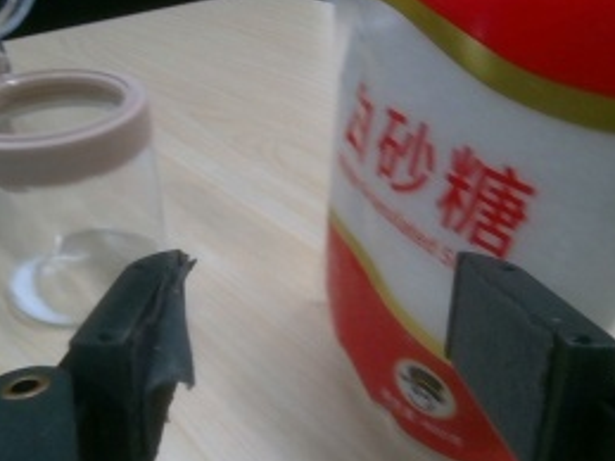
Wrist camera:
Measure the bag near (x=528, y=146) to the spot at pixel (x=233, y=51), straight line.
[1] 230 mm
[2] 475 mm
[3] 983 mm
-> [2]
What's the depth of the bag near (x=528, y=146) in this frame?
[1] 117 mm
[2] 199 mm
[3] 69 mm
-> [1]
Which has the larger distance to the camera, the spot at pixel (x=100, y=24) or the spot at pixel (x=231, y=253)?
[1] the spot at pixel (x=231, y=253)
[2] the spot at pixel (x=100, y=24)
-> [2]
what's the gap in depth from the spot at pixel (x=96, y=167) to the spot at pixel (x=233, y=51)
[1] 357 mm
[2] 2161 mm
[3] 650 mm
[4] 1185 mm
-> [1]
